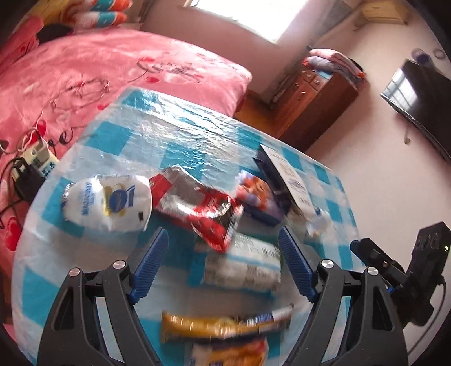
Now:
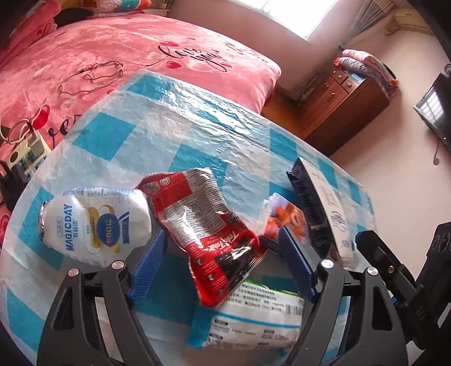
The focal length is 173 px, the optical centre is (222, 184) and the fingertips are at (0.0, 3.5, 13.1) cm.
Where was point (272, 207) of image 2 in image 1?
[241, 179]
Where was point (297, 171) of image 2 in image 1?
[260, 155]
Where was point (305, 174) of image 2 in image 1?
[266, 156]
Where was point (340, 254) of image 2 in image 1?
[301, 209]
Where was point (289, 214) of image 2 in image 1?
[254, 183]
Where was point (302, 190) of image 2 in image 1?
[265, 168]
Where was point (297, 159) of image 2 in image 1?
[259, 146]
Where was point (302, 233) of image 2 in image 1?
[267, 196]
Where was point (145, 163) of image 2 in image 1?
[145, 156]
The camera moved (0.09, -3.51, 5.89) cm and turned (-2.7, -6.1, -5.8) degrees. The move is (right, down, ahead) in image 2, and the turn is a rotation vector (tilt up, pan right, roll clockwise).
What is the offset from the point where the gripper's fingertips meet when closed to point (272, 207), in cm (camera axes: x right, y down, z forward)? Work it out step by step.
In image 1: (241, 179)
Lens distortion: small
Corrected for the turn = (241, 179) rotated by (2.7, 6.1, 5.8) degrees = (261, 174)
Parallax in y = 174 - 207 = -33 px
Pixels from centre = 174 - 184 = -10 px
Depth = (focal length * move down - pixels from centre * move ahead) / parallax = (173 * (-3.51) - (-10) * 5.89) / (-33) = (-607.23 - (-58.9)) / (-33) = -548.33 / (-33) = 16.6 cm
Right of the camera = (x - centre x) * depth / focal length = (272 - 222) * 16.6 / 173 = 4.8 cm
Down from the camera = (y - centre y) * depth / focal length = (207 - 184) * 16.6 / 173 = 2.2 cm
Offset = (right, down, depth) - fingertips = (4.8, 2.2, 16.6) - (0.0, 3.5, 13.1) = (4.8, -1.3, 3.5) cm
Between the fingers? no
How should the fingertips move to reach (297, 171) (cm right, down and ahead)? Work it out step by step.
In image 1: (260, 155)
Lens distortion: small
Corrected for the turn = (260, 155) rotated by (2.7, 6.1, 5.8) degrees = (284, 151)
Parallax in y = 151 - 171 = -20 px
Pixels from centre = 151 - 184 = -33 px
Depth = (focal length * move down - pixels from centre * move ahead) / parallax = (173 * (-3.51) - (-33) * 5.89) / (-20) = (-607.23 - (-194.37)) / (-20) = -412.86 / (-20) = 20.6 cm
Right of the camera ≈ 9.5 cm
Down from the camera ≈ -1.6 cm
Offset = (right, down, depth) - fingertips = (9.5, -1.6, 20.6) - (0.0, 3.5, 13.1) = (9.5, -5.1, 7.5) cm
Between the fingers? no
